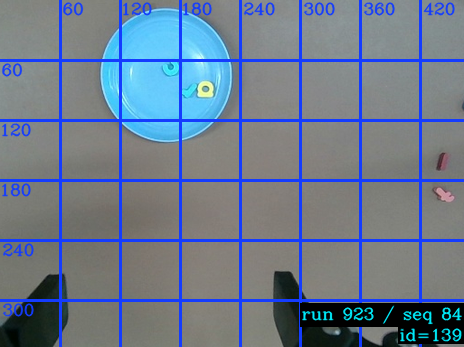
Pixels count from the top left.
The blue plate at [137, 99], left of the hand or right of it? left
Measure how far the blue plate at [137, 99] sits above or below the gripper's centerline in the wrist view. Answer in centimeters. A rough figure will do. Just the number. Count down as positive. -10
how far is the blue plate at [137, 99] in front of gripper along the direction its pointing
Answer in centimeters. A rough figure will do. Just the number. 40
